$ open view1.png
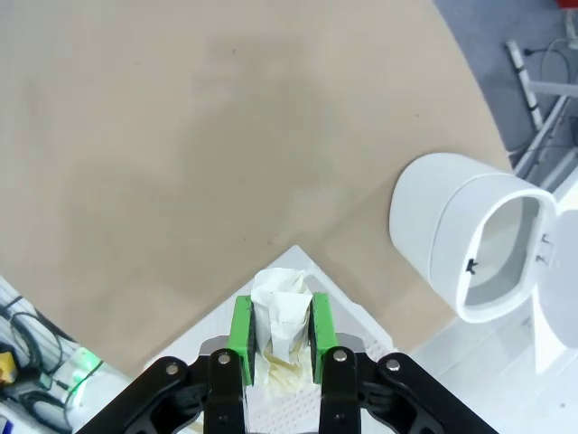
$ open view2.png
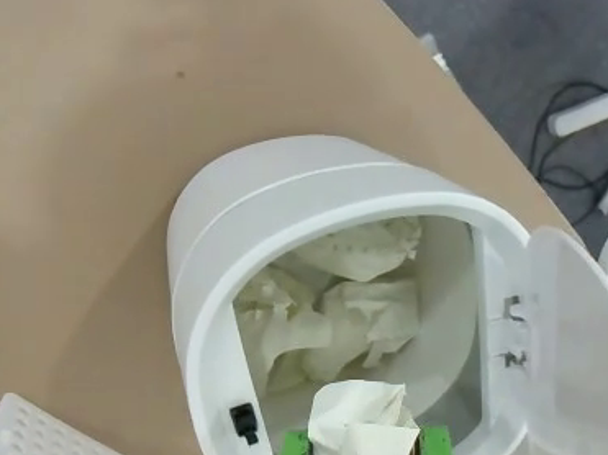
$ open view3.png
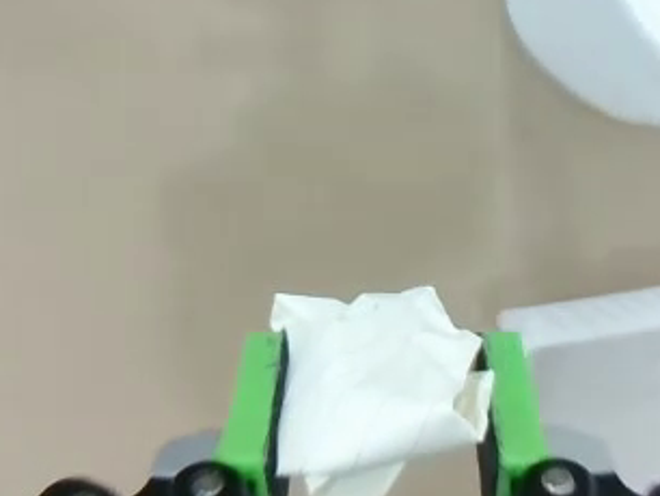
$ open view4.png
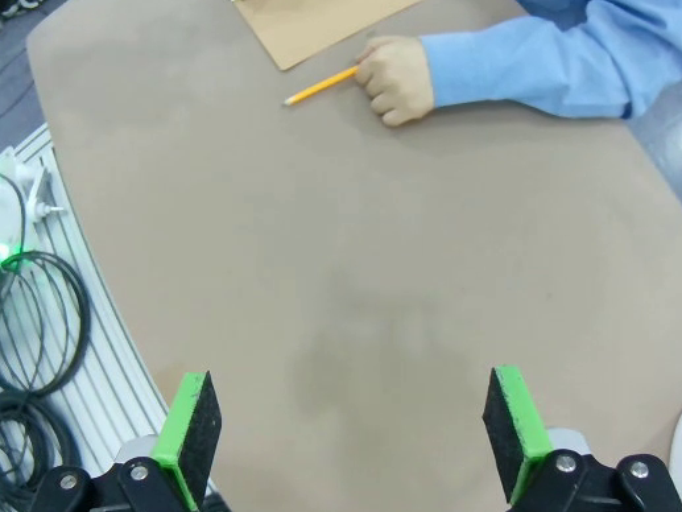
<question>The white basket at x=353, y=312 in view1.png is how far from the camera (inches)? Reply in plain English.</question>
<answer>The camera's distance to the white basket at x=353, y=312 in view1.png comes out to 12.2 inches.</answer>
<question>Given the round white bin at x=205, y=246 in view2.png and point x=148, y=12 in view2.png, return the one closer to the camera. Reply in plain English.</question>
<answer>When the round white bin at x=205, y=246 in view2.png and point x=148, y=12 in view2.png are compared by distance to the camera, the closer is the round white bin at x=205, y=246 in view2.png.</answer>
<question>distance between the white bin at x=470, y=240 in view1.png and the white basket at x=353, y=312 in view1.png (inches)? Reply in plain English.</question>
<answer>Going straight from the white bin at x=470, y=240 in view1.png to the white basket at x=353, y=312 in view1.png covers 5.3 inches.</answer>
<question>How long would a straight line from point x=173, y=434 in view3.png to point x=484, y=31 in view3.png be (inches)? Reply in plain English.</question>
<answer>The straight-line distance between point x=173, y=434 in view3.png and point x=484, y=31 in view3.png is 9.8 inches.</answer>
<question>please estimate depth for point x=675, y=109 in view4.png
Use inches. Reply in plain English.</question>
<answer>The camera sees point x=675, y=109 in view4.png at a depth of 54.7 inches.</answer>
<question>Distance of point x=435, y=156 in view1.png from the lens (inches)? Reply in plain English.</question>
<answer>Along the camera's viewing axis, point x=435, y=156 in view1.png is 12.6 inches out.</answer>
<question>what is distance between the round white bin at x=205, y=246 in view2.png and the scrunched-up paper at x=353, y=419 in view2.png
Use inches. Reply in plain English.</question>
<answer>The Euclidean distance from the round white bin at x=205, y=246 in view2.png to the scrunched-up paper at x=353, y=419 in view2.png measures 3.6 inches.</answer>
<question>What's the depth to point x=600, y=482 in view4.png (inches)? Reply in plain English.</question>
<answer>From the lens, point x=600, y=482 in view4.png is about 3.5 inches away.</answer>
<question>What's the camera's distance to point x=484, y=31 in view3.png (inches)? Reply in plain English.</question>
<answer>The range from the camera to point x=484, y=31 in view3.png is 13.8 inches.</answer>
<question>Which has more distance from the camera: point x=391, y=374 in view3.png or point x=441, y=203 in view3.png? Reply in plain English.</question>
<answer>Of point x=441, y=203 in view3.png and point x=391, y=374 in view3.png, the more remote from the camera is point x=441, y=203 in view3.png.</answer>
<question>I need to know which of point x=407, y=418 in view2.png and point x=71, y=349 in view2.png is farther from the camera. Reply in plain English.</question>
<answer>Between point x=407, y=418 in view2.png and point x=71, y=349 in view2.png, the one lying at greater depth is point x=71, y=349 in view2.png.</answer>
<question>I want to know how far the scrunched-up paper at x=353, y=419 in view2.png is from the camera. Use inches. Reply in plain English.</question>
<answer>Measured from the camera, the scrunched-up paper at x=353, y=419 in view2.png is 5.0 inches away.</answer>
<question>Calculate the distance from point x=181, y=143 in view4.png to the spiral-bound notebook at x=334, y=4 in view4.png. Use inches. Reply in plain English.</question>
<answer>From point x=181, y=143 in view4.png to the spiral-bound notebook at x=334, y=4 in view4.png it is 9.9 inches.</answer>
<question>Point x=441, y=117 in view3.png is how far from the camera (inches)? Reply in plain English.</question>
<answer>The camera sees point x=441, y=117 in view3.png at a depth of 14.1 inches.</answer>
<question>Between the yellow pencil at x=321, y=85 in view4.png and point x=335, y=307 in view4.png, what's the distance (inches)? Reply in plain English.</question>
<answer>The yellow pencil at x=321, y=85 in view4.png and point x=335, y=307 in view4.png are 9.5 inches apart.</answer>
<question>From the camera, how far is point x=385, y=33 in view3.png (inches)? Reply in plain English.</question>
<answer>Point x=385, y=33 in view3.png is at a depth of 13.8 inches.</answer>
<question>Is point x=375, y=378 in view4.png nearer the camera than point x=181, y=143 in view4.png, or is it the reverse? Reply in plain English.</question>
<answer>Between point x=181, y=143 in view4.png and point x=375, y=378 in view4.png, the nearer to the camera turns out to be point x=375, y=378 in view4.png.</answer>
